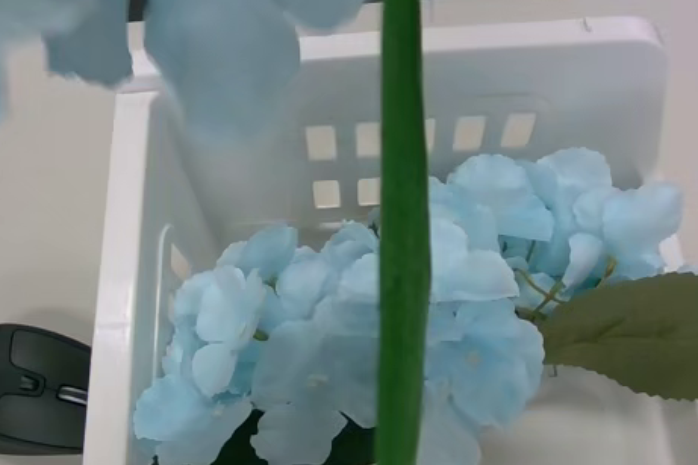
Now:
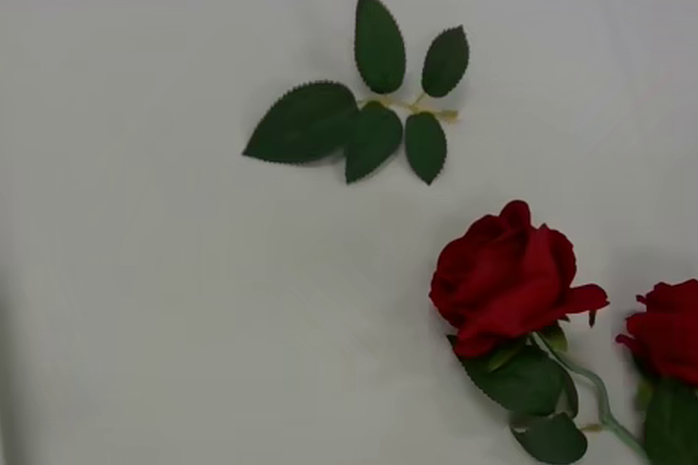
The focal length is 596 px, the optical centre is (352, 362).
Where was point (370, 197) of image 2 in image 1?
out of view
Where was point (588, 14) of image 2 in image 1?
out of view
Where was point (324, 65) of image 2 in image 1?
out of view
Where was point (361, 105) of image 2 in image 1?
out of view
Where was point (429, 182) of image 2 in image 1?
out of view
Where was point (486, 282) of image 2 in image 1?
out of view
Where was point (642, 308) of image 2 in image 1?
out of view
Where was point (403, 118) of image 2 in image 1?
out of view
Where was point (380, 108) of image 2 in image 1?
out of view
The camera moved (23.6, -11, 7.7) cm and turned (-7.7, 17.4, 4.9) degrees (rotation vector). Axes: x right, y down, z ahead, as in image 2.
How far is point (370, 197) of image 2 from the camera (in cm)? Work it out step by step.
Match in image 1: out of view, so can't triangulate
Estimated depth ≈ 36.8 cm
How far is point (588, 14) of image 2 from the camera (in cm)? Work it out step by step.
Match in image 1: out of view, so can't triangulate
Estimated depth ≈ 44.0 cm
